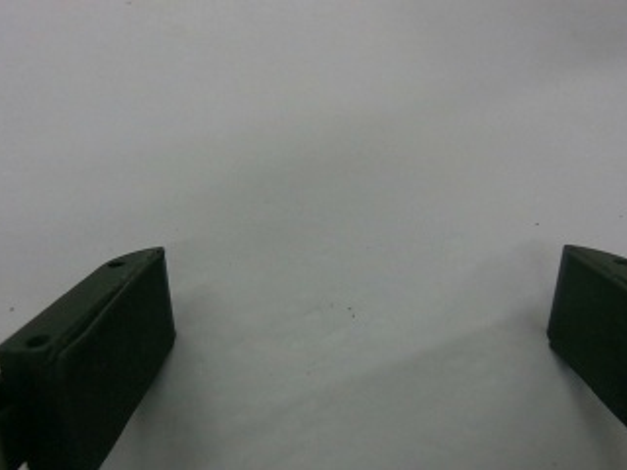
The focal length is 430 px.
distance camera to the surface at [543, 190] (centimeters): 11.8
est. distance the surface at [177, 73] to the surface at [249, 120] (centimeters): 3.3
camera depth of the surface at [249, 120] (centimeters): 13.2
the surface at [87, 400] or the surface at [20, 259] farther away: surface at [20, 259]
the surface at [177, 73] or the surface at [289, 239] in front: surface at [289, 239]
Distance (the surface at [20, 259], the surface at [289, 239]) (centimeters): 6.9
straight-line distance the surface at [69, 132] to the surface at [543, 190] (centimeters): 14.1
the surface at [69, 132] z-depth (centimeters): 13.1
